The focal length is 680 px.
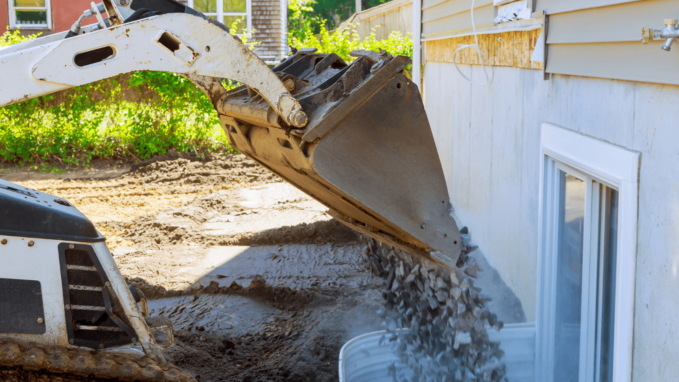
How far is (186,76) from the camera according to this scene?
325cm

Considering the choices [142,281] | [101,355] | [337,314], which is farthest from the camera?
[142,281]

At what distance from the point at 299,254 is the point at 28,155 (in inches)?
315

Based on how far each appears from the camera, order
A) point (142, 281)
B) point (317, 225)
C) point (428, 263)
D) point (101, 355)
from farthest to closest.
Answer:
point (317, 225) > point (142, 281) > point (428, 263) > point (101, 355)

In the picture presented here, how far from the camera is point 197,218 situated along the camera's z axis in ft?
31.6

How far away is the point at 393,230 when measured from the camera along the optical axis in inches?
142

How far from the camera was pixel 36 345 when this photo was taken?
3.06m

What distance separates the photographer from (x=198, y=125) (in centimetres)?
1391

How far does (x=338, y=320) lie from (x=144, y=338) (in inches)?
103

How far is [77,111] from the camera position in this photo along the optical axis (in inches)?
532

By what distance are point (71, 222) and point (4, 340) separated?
0.61 metres

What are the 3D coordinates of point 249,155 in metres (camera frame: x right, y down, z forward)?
(-0.58, -0.23, 4.36)

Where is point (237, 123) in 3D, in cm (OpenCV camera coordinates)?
(-62, -41, 416)

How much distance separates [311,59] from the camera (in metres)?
4.18

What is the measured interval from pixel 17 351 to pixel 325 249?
5407 mm

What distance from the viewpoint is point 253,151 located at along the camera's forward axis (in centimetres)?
423

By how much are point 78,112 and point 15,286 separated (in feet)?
37.0

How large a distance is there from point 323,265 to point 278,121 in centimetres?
440

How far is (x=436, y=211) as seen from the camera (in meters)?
3.56

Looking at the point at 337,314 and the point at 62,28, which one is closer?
the point at 337,314

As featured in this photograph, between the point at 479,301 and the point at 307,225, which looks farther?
the point at 307,225

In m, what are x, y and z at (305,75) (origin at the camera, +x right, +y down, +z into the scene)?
(-0.20, -0.68, 4.04)
